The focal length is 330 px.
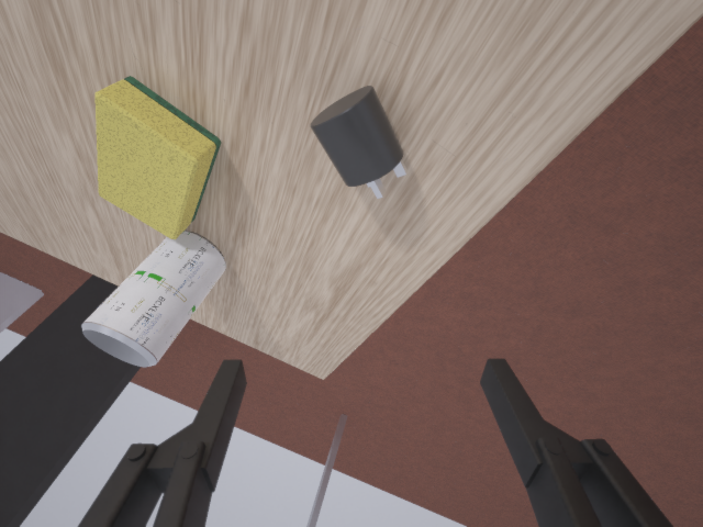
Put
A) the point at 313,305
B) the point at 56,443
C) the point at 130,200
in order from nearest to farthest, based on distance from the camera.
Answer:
the point at 130,200
the point at 313,305
the point at 56,443

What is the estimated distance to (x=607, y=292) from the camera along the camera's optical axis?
1010mm

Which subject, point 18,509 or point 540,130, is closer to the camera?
point 540,130

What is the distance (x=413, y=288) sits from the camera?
0.997 ft

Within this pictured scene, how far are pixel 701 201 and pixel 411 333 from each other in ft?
3.287

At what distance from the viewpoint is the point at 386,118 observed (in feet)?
0.602

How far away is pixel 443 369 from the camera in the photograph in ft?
5.336

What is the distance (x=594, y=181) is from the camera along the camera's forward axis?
789 millimetres

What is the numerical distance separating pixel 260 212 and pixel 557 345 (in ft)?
4.373

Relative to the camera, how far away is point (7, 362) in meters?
1.512

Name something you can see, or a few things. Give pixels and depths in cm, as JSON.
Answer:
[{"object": "can", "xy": [156, 300], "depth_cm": 28.6}, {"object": "plug", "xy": [359, 139], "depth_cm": 17.7}, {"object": "sponge", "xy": [152, 156], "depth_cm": 23.3}]

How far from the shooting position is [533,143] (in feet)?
0.610

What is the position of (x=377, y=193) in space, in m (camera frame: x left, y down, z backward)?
(-0.016, -0.043, -0.205)

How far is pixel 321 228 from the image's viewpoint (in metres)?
0.283

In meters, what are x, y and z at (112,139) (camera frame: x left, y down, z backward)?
(0.167, -0.086, -0.233)

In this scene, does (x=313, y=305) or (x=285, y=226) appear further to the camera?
(x=313, y=305)

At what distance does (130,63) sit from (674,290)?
1.294 metres

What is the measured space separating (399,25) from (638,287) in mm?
1151
